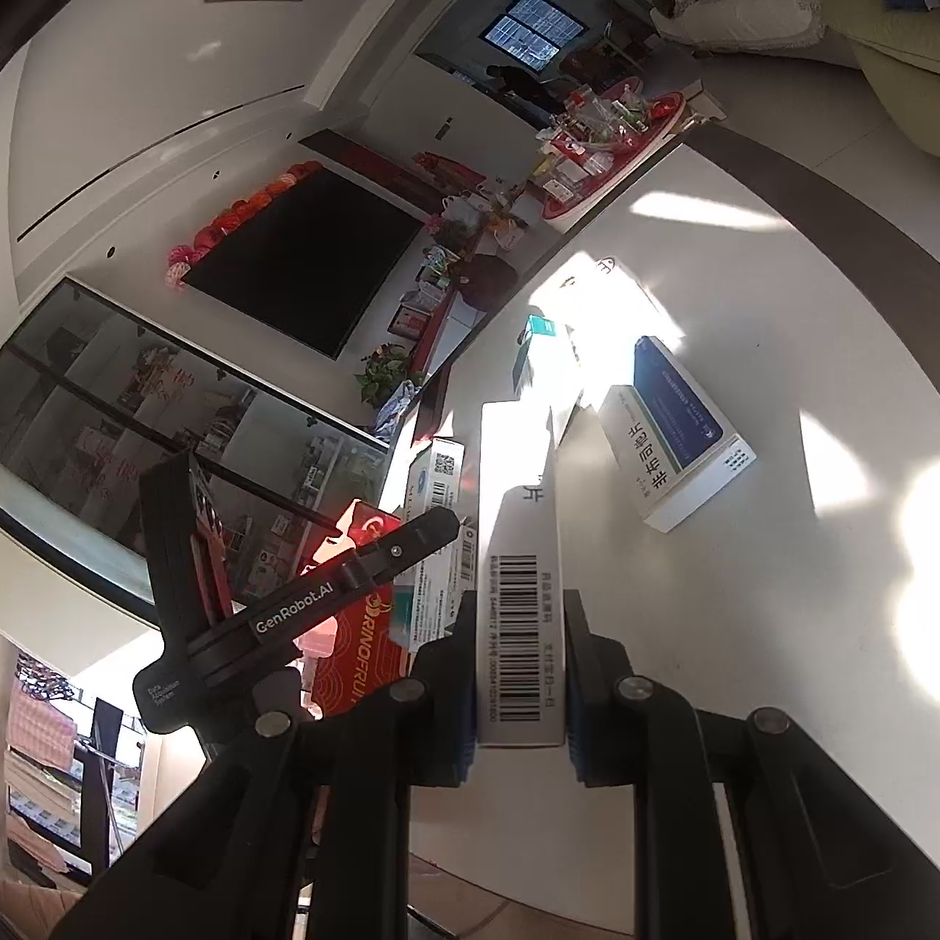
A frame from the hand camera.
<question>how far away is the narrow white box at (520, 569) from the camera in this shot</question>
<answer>about 103 mm</answer>
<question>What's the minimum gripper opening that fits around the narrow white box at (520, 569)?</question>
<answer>about 19 mm</answer>
